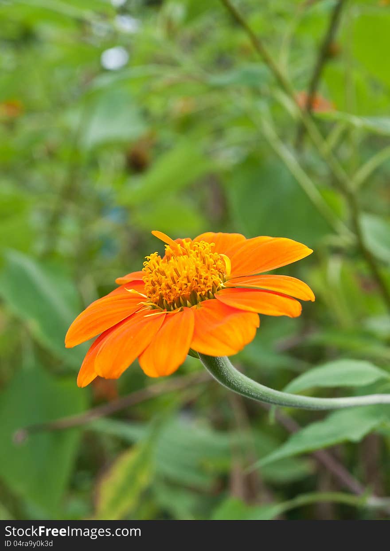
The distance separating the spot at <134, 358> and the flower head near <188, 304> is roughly 3 cm.
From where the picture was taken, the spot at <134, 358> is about 21 cm away.
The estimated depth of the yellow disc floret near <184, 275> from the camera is 24 cm.
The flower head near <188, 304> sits 24 cm from the camera.
